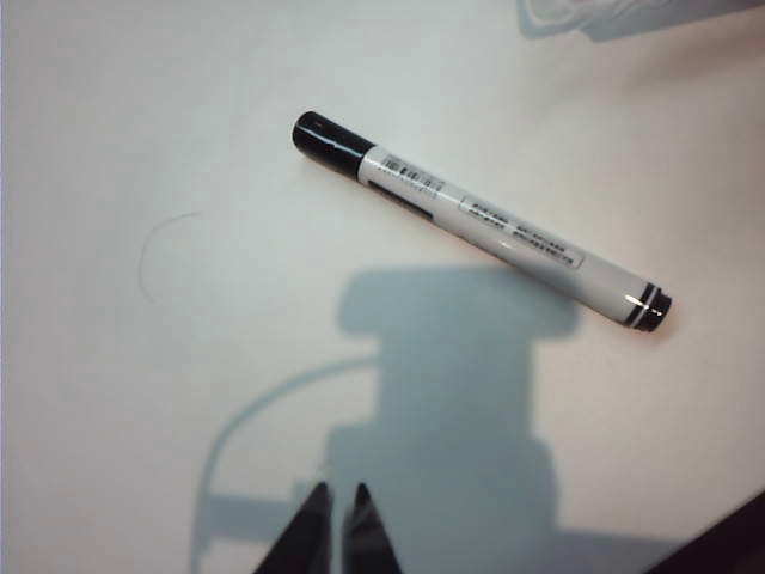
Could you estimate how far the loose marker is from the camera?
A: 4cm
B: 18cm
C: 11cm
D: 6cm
B
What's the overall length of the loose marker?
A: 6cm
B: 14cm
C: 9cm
B
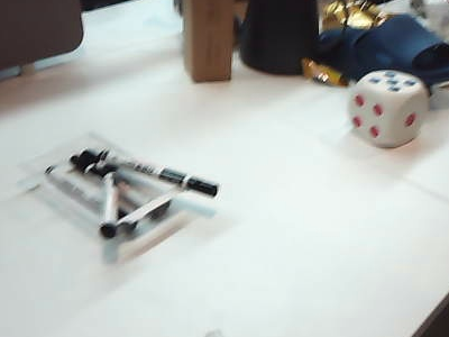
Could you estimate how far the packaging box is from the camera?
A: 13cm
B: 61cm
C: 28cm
B
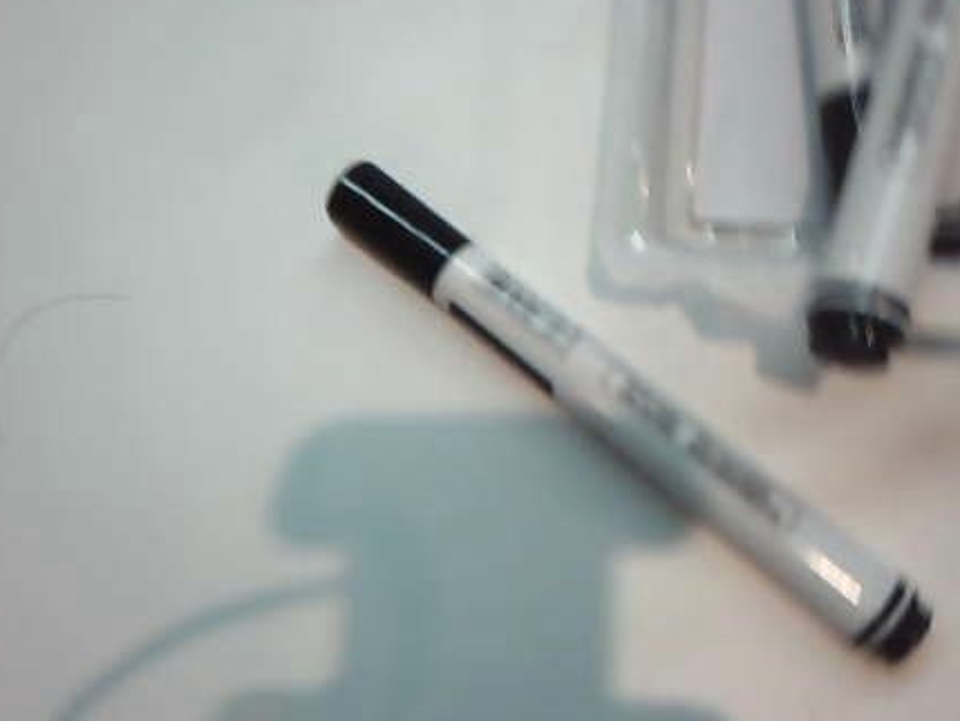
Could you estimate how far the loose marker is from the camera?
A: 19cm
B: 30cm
A
